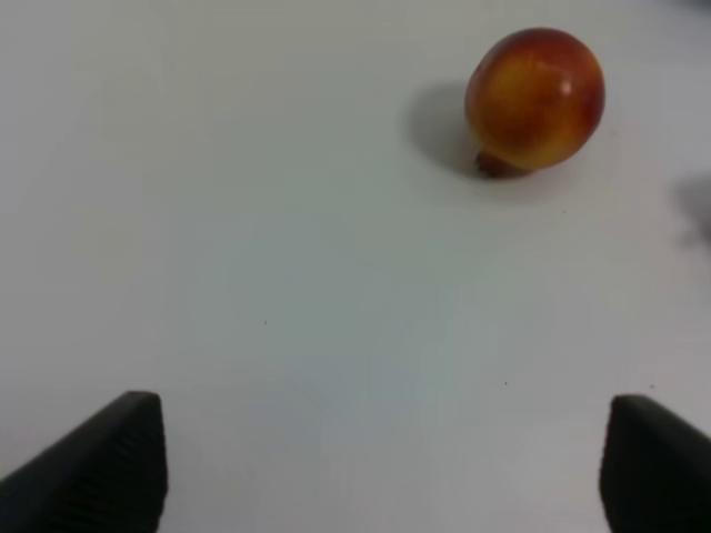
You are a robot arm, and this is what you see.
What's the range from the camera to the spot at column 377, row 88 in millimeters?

Approx. 451 millimeters

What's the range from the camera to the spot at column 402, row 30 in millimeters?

Approx. 479 millimeters

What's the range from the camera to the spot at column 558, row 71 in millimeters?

Approx. 355 millimeters

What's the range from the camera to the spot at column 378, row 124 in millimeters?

Approx. 436 millimeters

